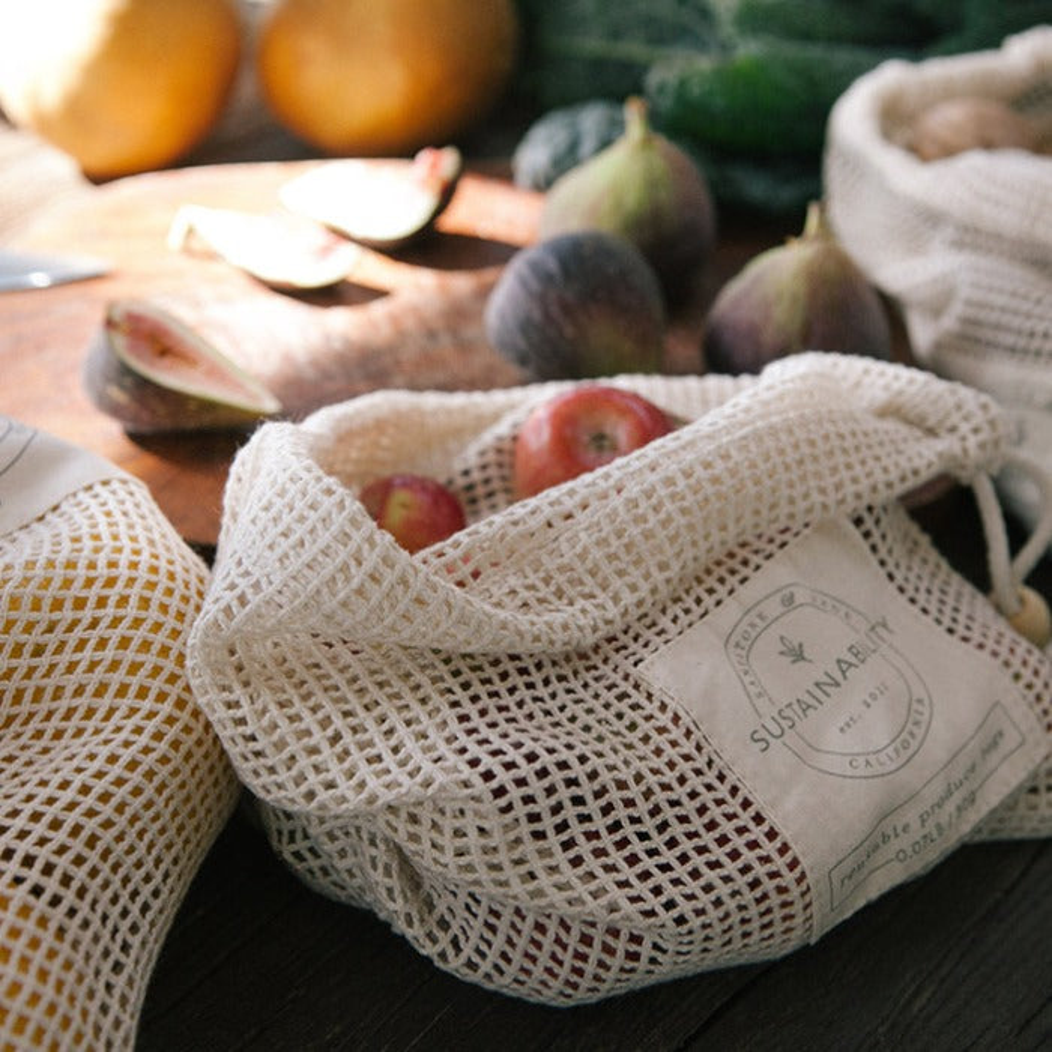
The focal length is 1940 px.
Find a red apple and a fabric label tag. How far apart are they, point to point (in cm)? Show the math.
Red apple: pixel (582, 435), depth ≈ 51.6 cm
Fabric label tag: pixel (851, 716), depth ≈ 47.1 cm
Offset in the image plane ≈ 9.5 cm
Depth offset = 51.6 − 47.1 = 4.5 cm
Distance = √(offset in the image plane² + depth offset²) = √(9.5² + 4.5²) = 10.5 cm
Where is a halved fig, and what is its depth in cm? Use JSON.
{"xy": [167, 376], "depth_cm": 56.6}
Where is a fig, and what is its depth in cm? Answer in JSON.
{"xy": [639, 200], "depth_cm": 63.5}
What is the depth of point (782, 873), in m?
0.448
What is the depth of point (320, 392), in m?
0.606
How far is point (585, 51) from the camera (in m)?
0.796
